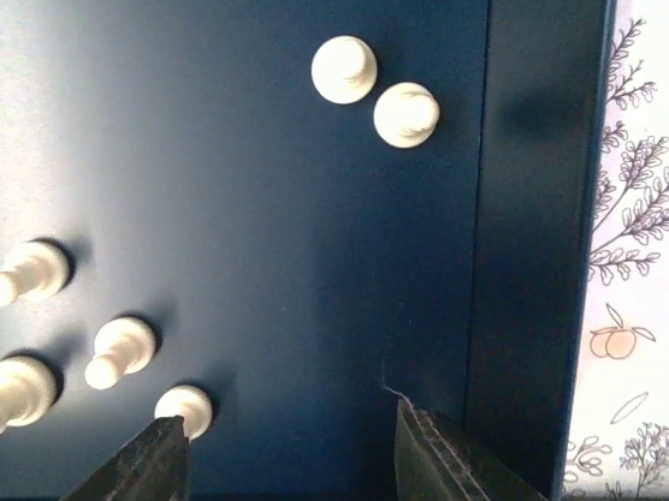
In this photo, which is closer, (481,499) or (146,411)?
(481,499)

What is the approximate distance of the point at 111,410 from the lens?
14.5 centimetres

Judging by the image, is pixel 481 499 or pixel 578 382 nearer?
pixel 481 499

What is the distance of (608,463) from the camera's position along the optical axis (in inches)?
6.54

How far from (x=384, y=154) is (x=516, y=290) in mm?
47

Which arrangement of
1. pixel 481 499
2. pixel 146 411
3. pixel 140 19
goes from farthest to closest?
pixel 146 411, pixel 140 19, pixel 481 499

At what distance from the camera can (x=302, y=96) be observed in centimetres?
13.3

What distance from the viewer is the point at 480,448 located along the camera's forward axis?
0.254ft

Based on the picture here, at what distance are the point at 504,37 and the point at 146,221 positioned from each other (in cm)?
10.2

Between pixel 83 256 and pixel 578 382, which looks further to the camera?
pixel 578 382

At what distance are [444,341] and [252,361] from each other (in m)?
0.06

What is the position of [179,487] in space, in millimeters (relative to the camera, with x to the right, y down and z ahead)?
(-26, 40, 85)

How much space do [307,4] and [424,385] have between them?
0.355 ft

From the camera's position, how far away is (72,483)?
14.9cm

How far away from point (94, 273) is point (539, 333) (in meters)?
0.11

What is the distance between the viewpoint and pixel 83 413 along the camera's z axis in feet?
0.47

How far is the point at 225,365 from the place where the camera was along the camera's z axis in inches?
5.74

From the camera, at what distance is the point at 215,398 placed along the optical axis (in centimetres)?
14.7

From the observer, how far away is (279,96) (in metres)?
0.13

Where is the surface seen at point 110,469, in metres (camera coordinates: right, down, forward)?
(-0.031, 0.030, 0.068)

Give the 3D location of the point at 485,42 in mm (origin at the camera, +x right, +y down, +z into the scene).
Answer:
(38, -53, 135)

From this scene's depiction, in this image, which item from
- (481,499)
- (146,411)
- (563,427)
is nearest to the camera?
(481,499)

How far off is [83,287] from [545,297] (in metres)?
0.12
